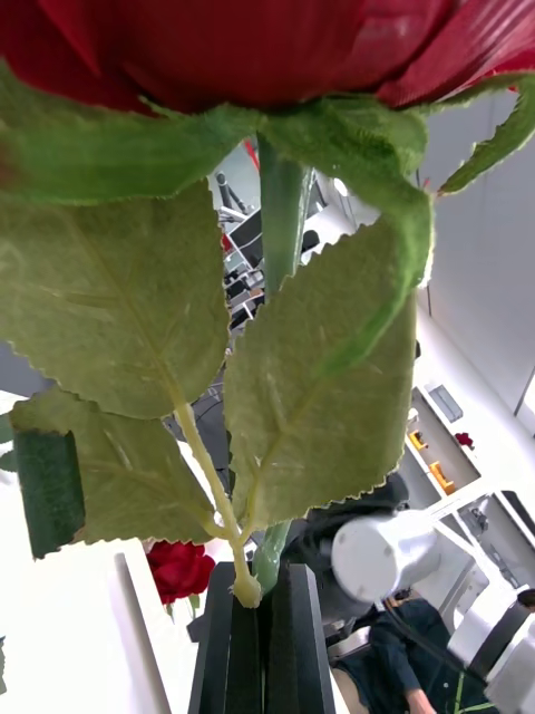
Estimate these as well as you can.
### What's the camera's distance to the point at (507, 484)? Use centimeters. No need to be exact. Write numbers in words.
four hundred eighty-seven centimetres

### From this vantage point, how far off is the point at (60, 573)? Use centimeters. No need to be exact. Write numbers in words.
forty-five centimetres

### Depth reading at the point at (59, 579)? Use centimeters. No need to be exact. Write numbers in words.
forty-five centimetres

### How far into the scene is the point at (118, 619), counting from the camera? Use centimeters. No need to be exact. Write numbers in words.
forty-nine centimetres

### Looking at this photo, what's the depth of the point at (488, 447)? Use centimeters. No need to be exact. Write numbers in words.
four hundred ninety-seven centimetres

### Give me the depth of the point at (506, 509). Use centimeters. No need to be exact. Write numbers in words.
four hundred eighty-four centimetres

